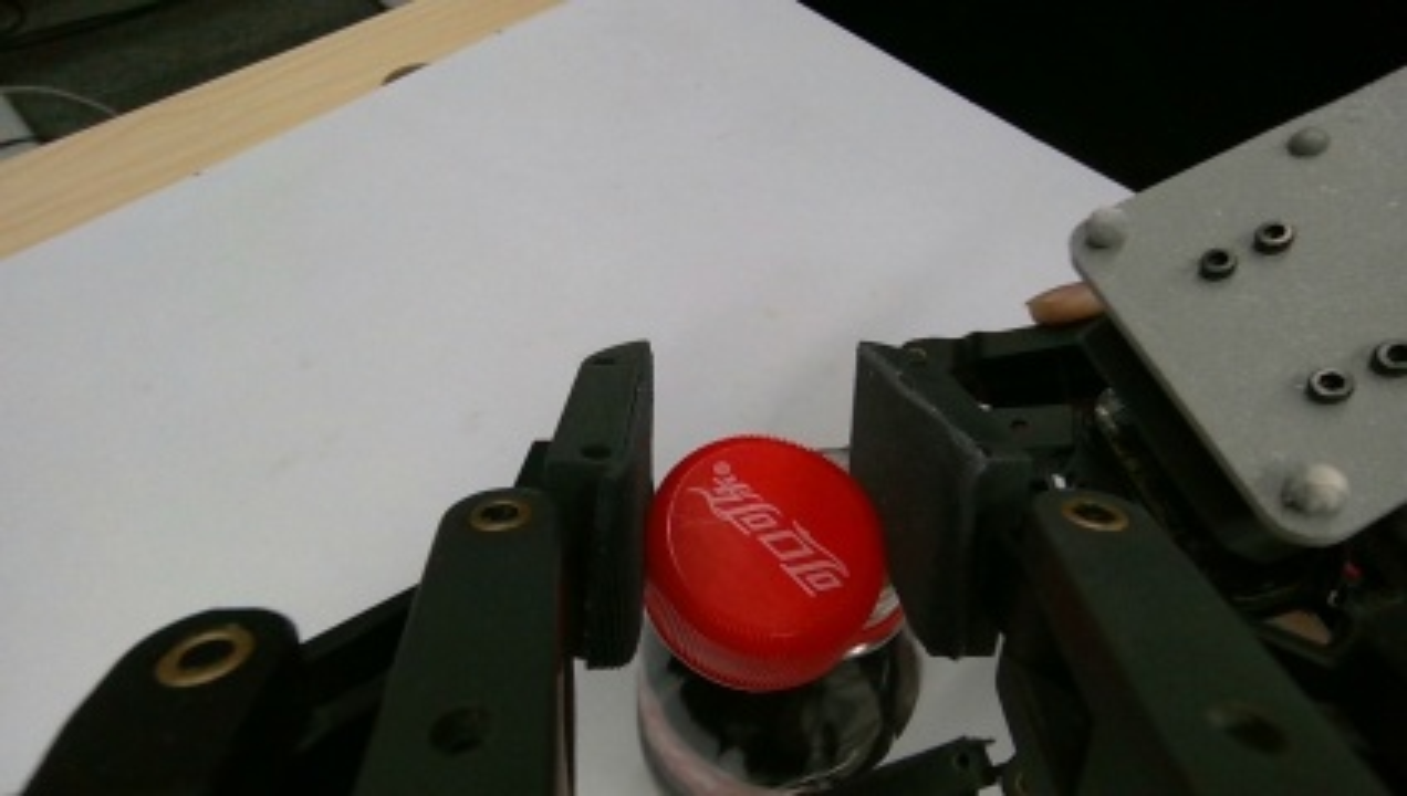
The red cap located at (764, 555) less wide than 1 centimeter?
=> no
